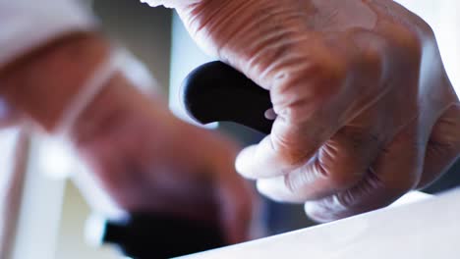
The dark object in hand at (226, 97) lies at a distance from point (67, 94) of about 14 cm.
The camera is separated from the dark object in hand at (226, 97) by 35 cm.
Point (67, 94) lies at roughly 22 cm from the camera.
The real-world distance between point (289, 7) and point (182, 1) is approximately 6 cm.
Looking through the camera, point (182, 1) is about 35 cm away.
